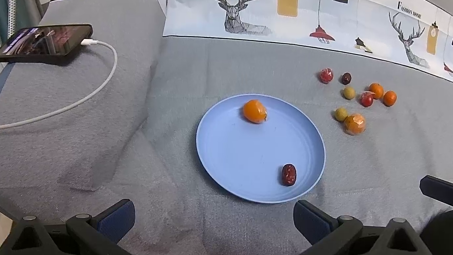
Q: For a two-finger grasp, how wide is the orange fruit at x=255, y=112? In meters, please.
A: ~0.042 meters
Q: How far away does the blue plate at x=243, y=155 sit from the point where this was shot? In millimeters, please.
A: ~369 millimeters
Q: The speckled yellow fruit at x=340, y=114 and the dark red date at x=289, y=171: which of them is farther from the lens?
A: The speckled yellow fruit
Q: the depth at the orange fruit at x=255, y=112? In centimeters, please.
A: ~39.1 centimeters
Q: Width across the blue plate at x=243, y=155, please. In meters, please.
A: ~0.200 meters
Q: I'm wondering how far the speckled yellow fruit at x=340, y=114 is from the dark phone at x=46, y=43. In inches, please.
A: ~19.7 inches
